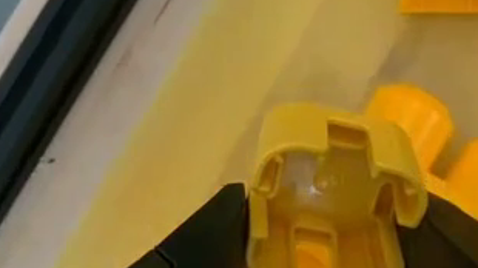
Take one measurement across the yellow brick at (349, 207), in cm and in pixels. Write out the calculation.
Physical size: about 3.0 cm
Endpoints: (248, 185), (416, 223)
Size in the image = sqrt((416 - 248)^2 + (223 - 185)^2) = 172 px
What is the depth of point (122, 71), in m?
0.192
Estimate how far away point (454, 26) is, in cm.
17.3
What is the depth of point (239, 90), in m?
0.184
